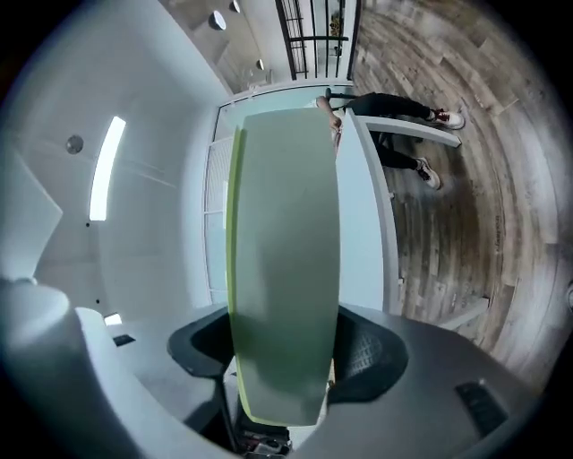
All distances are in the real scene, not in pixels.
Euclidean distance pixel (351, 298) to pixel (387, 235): 0.4 metres
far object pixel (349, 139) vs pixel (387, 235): Pixel (349, 139)
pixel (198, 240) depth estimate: 1.6 metres
